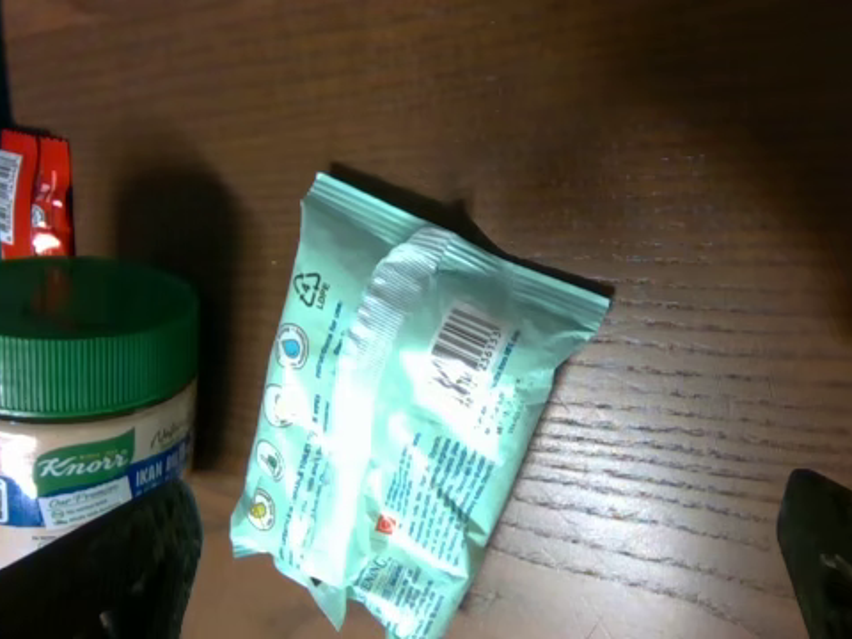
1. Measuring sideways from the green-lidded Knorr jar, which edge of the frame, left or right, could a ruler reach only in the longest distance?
Right
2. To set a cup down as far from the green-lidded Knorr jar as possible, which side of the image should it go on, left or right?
Right
